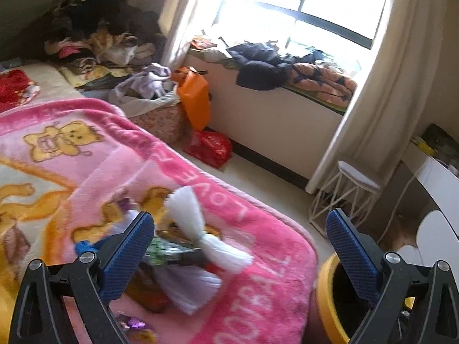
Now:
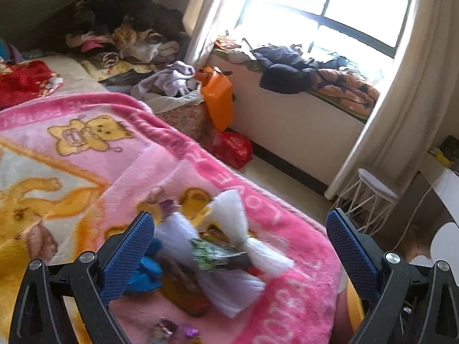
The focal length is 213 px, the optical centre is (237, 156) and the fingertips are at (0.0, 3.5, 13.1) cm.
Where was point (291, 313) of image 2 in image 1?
[256, 310]
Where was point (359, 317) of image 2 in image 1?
[330, 313]
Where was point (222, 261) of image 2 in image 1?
[173, 257]
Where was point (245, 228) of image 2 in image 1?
[201, 224]
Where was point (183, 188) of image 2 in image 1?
[147, 188]
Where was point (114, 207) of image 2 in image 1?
[80, 208]
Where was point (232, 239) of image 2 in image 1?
[189, 236]
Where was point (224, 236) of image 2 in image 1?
[182, 232]
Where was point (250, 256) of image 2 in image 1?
[206, 252]
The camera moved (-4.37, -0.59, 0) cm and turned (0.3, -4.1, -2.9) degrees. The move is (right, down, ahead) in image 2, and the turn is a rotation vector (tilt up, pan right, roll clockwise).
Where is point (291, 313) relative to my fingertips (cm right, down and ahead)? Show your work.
In image 1: (256, 310)
Lens distortion: too large to triangulate
Depth ~ 22.7 cm
Right of the camera ~ 7.4 cm
Down from the camera ~ 21.6 cm
Offset = (right, down, depth) - fingertips = (7.4, 21.6, 22.7) - (0.0, 3.5, 13.1) = (7.4, 18.1, 9.6) cm
Would closing now pinch that exact spot? no
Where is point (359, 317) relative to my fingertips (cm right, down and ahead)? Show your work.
In image 1: (330, 313)
Lens distortion: too large to triangulate
Depth ~ 19.3 cm
Right of the camera ~ 17.0 cm
Down from the camera ~ 22.4 cm
Offset = (right, down, depth) - fingertips = (17.0, 22.4, 19.3) - (0.0, 3.5, 13.1) = (17.0, 18.9, 6.2) cm
Would closing now pinch that exact spot? no
